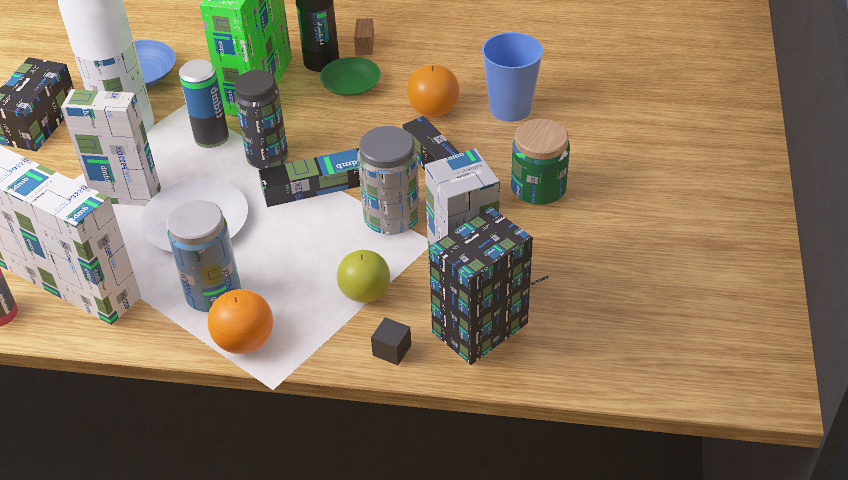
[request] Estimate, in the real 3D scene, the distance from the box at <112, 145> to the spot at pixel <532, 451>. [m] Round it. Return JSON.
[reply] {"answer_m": 1.1}
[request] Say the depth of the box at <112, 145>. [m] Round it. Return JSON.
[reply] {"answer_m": 1.5}
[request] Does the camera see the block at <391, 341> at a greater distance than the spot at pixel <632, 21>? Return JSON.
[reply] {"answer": false}
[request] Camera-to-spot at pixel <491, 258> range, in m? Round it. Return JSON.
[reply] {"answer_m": 1.3}
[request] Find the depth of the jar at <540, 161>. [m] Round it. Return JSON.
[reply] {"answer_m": 1.5}
